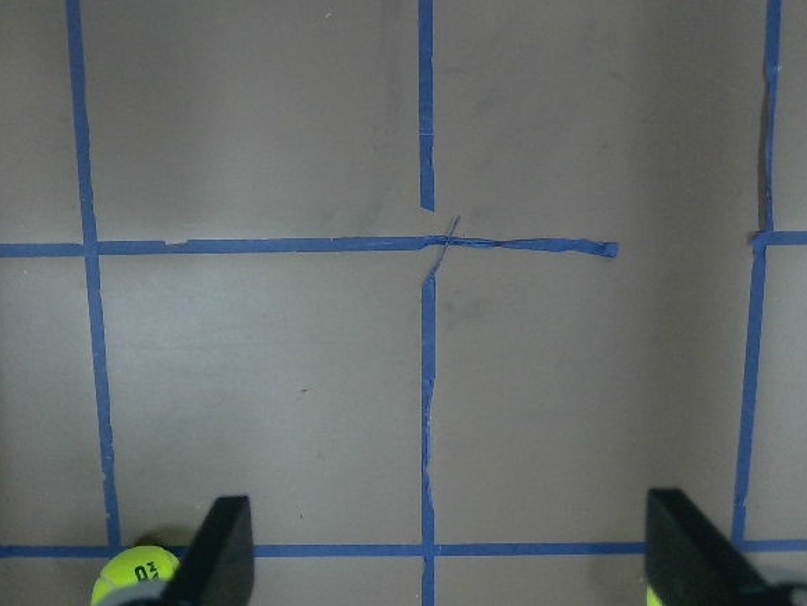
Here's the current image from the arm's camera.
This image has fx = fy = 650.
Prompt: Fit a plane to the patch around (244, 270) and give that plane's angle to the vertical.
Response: 90°

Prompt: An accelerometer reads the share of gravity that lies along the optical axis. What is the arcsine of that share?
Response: 80°

